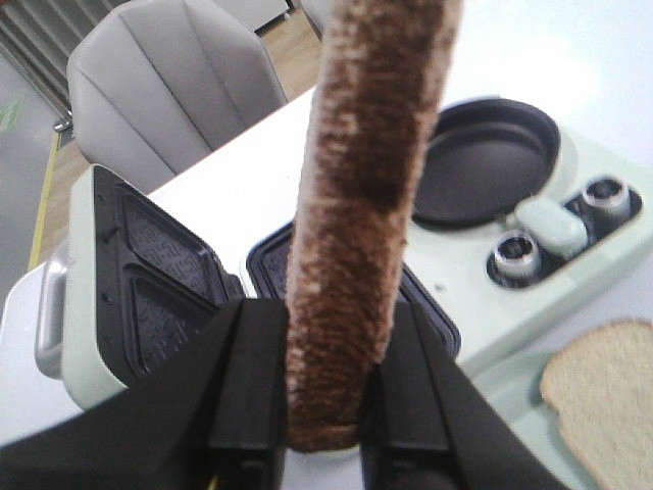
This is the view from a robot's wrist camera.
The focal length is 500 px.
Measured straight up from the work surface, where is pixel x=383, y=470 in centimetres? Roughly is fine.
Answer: ~33 cm
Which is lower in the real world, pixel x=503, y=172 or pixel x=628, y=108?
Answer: pixel x=628, y=108
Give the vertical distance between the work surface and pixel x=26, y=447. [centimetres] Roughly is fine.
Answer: ~37 cm
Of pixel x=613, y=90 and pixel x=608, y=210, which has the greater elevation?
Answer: pixel x=608, y=210
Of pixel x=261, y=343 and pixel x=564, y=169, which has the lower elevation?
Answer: pixel x=564, y=169
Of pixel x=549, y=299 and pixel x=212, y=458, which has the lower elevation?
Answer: pixel x=549, y=299
